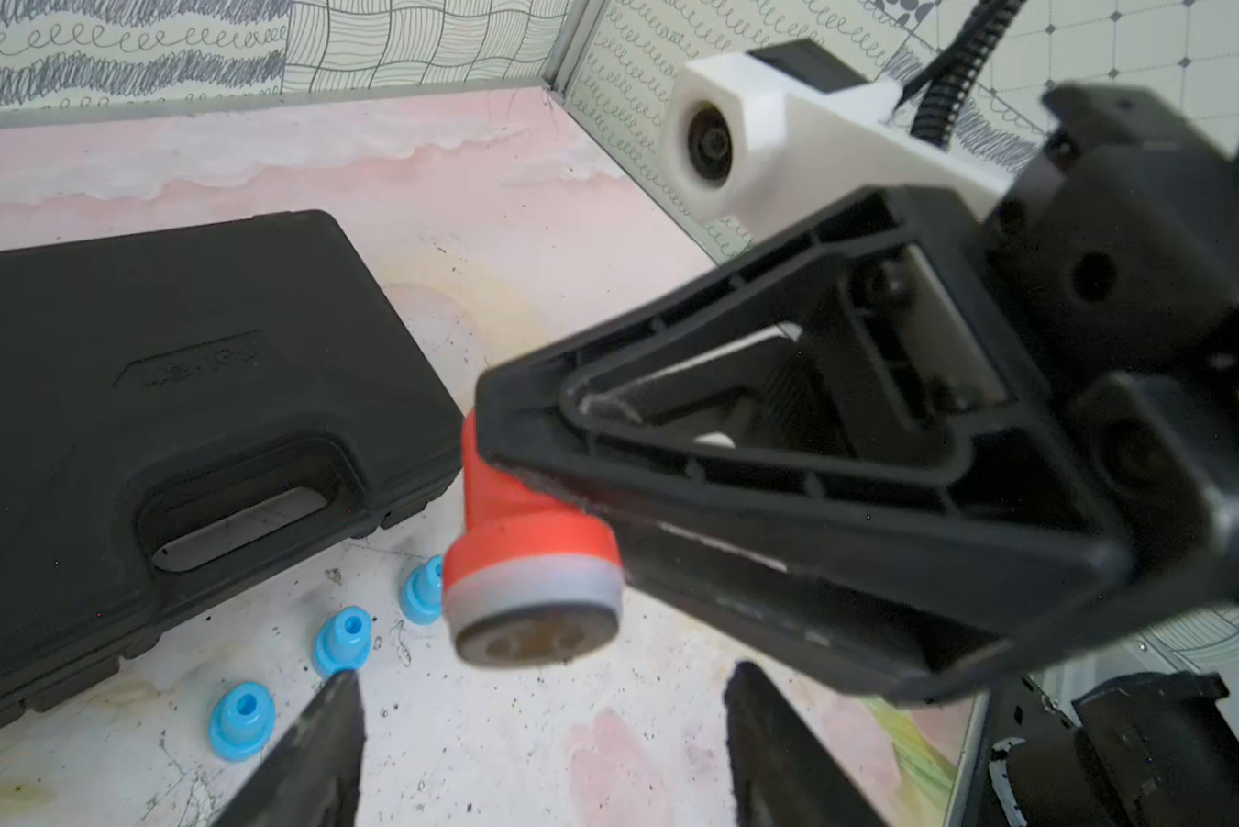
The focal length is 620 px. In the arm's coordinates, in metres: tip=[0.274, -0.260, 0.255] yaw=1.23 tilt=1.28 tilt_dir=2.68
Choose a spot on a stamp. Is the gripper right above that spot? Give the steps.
Stamp: pixel (516, 519)
Where the gripper would land: (547, 701)
Error right in the image ≈ -0.014 m
Error up in the image ≈ 0.014 m
Image right, in the arm's axes = (cos(yaw), sin(yaw)) = (cos(1.23), sin(1.23)) = (0.334, 0.942)
Image up, in the arm's axes = (-sin(yaw), cos(yaw)) = (-0.942, 0.334)
Move = error right × image right + error up × image up = -0.014 × (0.334, 0.942) + 0.014 × (-0.942, 0.334) = (-0.018, -0.009) m
Goal = tip + move = (0.274, -0.260) + (-0.018, -0.009) = (0.256, -0.269) m
Distance to move = √((-0.018)² + (-0.009)²) = 0.02012 m
Lined up (within 0.02 m)? 0.02012 ≥ 0.02, so no
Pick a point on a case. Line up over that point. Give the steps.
Case: pixel (106, 427)
Where the gripper would land: (547, 701)
Error right in the image ≈ -0.135 m
Error up in the image ≈ 0.135 m
Image right, in the arm's axes = (cos(yaw), sin(yaw)) = (cos(1.23), sin(1.23)) = (0.334, 0.942)
Image up, in the arm's axes = (-sin(yaw), cos(yaw)) = (-0.942, 0.334)
Move = error right × image right + error up × image up = -0.135 × (0.334, 0.942) + 0.135 × (-0.942, 0.334) = (-0.172, -0.082) m
Goal = tip + move = (0.274, -0.260) + (-0.172, -0.082) = (0.102, -0.342) m
Distance to move = √((-0.172)² + (-0.082)²) = 0.191 m
Already lined up (within 0.02 m)? 0.191 ≥ 0.02, so no
